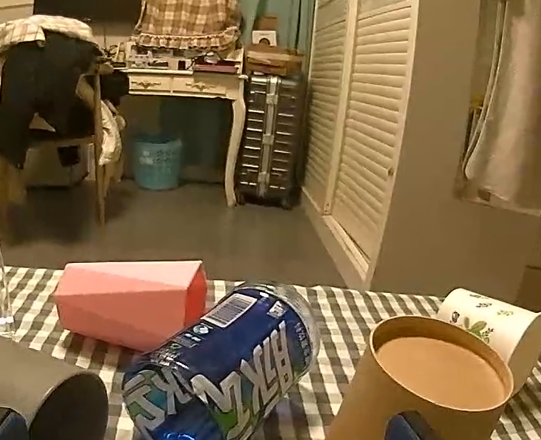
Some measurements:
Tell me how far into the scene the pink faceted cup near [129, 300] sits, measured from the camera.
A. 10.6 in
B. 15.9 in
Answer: A
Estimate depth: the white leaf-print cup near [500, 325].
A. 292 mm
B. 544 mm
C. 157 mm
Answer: A
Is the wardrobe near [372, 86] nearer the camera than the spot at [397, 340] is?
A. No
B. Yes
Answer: A
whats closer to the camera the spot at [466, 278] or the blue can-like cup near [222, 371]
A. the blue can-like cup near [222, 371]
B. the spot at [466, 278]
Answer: A
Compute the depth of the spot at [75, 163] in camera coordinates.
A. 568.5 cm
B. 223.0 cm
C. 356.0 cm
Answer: B
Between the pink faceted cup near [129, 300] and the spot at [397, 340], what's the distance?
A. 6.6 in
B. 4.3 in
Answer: A
